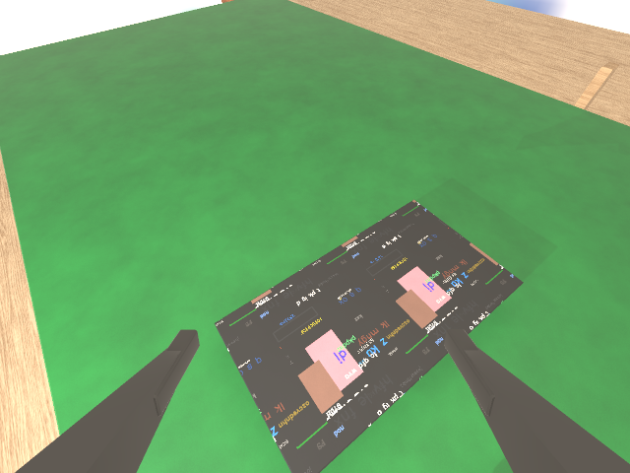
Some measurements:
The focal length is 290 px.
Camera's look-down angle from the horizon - 52°
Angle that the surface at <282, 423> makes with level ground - 0°
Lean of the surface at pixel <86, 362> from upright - 90°
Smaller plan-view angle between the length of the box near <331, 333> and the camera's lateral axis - 36°
